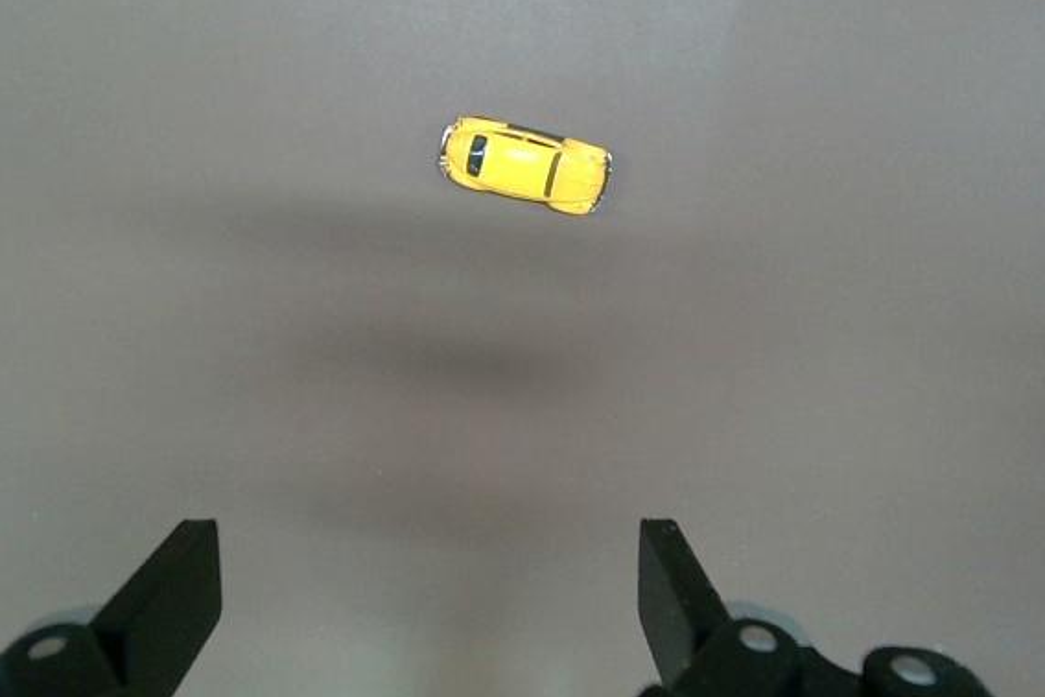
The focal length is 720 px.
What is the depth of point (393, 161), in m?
0.486
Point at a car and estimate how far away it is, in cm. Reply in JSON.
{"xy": [524, 166], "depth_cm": 45.0}
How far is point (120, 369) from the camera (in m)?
0.522
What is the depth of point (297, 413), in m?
0.529
